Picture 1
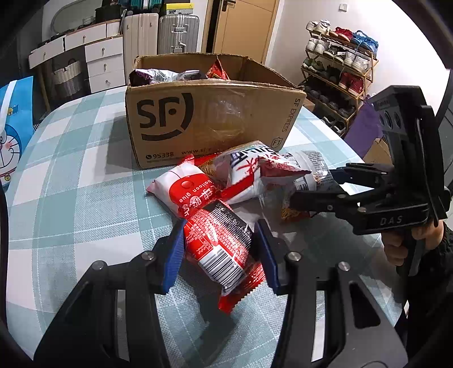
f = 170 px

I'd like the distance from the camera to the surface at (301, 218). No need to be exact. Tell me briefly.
The surface at (301, 218) sits 17 centimetres from the camera.

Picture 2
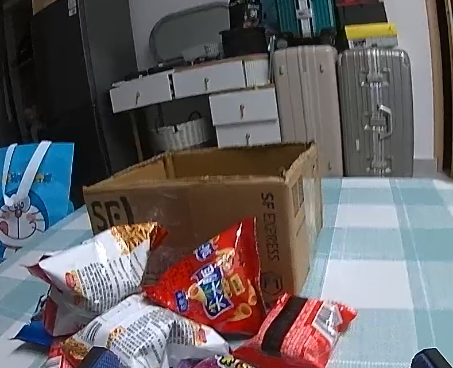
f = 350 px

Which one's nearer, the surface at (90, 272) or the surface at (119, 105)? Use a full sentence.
Of the surface at (90, 272) and the surface at (119, 105), the one in front from the camera's view is the surface at (90, 272).

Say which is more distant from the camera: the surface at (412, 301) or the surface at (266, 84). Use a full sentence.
Of the surface at (412, 301) and the surface at (266, 84), the one with the larger depth is the surface at (266, 84).

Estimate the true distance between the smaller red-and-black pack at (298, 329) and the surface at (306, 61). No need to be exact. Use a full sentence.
In the real scene, the smaller red-and-black pack at (298, 329) and the surface at (306, 61) are separated by 159 centimetres, point to point.

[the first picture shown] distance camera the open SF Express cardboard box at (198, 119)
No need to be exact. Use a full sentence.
The camera's distance to the open SF Express cardboard box at (198, 119) comes out to 17 centimetres.

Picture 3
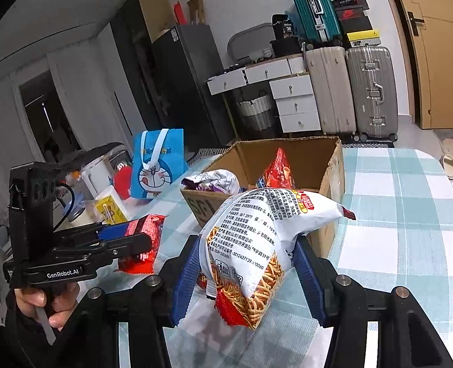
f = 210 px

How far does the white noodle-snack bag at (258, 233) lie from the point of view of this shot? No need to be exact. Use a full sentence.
The distance from the camera to the white noodle-snack bag at (258, 233) is 10 centimetres.

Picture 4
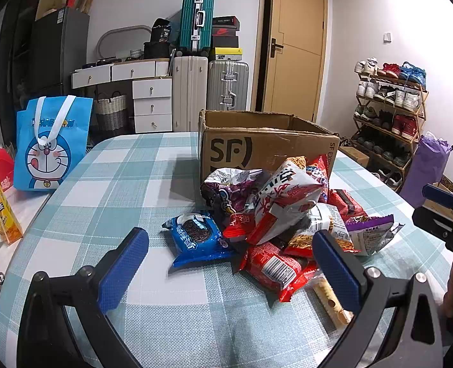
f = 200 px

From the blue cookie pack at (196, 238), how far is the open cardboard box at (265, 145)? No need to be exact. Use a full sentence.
Measured in 3D, the distance from the blue cookie pack at (196, 238) to the open cardboard box at (265, 145) is 14 centimetres.

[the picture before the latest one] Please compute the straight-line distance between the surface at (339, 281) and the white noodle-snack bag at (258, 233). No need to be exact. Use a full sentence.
In the real scene, the surface at (339, 281) and the white noodle-snack bag at (258, 233) are separated by 5 centimetres, point to point.

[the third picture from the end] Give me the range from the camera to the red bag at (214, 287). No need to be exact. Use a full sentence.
The red bag at (214, 287) lies at roughly 22 centimetres from the camera.

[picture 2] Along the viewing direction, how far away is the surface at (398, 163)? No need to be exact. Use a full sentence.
Measured from the camera, the surface at (398, 163) is 158 centimetres away.

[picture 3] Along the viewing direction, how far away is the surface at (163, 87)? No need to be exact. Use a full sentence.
The surface at (163, 87) has a depth from the camera of 224 centimetres.

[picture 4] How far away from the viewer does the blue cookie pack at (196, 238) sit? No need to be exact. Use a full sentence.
The blue cookie pack at (196, 238) has a depth from the camera of 19 centimetres.

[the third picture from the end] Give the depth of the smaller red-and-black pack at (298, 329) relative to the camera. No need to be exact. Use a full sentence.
The smaller red-and-black pack at (298, 329) has a depth from the camera of 20 centimetres.

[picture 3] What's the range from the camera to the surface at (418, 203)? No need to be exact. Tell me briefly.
The camera depth at the surface at (418, 203) is 22 centimetres.

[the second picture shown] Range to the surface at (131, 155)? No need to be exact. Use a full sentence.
Along the camera's viewing axis, the surface at (131, 155) is 228 centimetres out.

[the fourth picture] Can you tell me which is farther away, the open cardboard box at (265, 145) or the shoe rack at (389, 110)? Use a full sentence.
For the open cardboard box at (265, 145) versus the shoe rack at (389, 110), the deeper object is the shoe rack.

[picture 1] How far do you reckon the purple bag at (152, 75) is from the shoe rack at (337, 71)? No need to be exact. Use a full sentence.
The distance of the purple bag at (152, 75) from the shoe rack at (337, 71) is about 171 centimetres.

